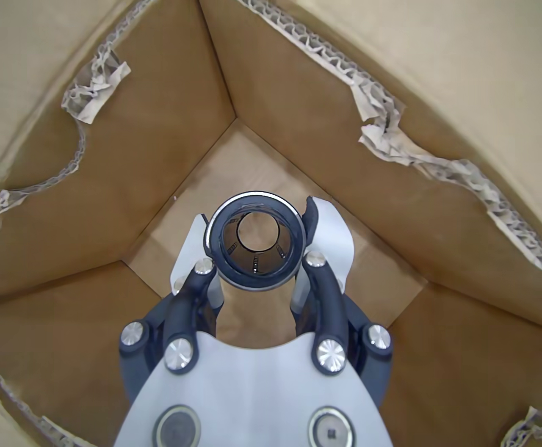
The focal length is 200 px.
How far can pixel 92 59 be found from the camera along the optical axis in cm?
8.2

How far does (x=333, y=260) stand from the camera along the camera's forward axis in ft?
0.27

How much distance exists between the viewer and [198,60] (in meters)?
0.13

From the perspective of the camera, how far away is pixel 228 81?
0.529 ft

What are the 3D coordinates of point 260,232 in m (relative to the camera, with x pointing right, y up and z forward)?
(-0.004, -0.020, 0.227)

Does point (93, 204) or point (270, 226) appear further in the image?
point (270, 226)

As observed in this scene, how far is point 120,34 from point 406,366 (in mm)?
316

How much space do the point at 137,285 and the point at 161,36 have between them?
229 mm

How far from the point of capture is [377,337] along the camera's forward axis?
6.5 centimetres

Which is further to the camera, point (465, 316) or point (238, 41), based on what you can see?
point (465, 316)

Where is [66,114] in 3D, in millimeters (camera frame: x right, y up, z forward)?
(-91, 46, 87)

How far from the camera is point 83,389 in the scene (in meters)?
0.11

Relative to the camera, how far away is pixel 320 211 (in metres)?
0.09

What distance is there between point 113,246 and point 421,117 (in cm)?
25.6

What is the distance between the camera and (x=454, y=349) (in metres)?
0.15

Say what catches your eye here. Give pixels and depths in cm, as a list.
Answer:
- bare box floor (254, 169): 22.8 cm
- dark metal cylinder (217, 244): 9.8 cm

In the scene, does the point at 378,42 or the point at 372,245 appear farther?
the point at 372,245

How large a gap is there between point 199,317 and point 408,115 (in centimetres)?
11.4
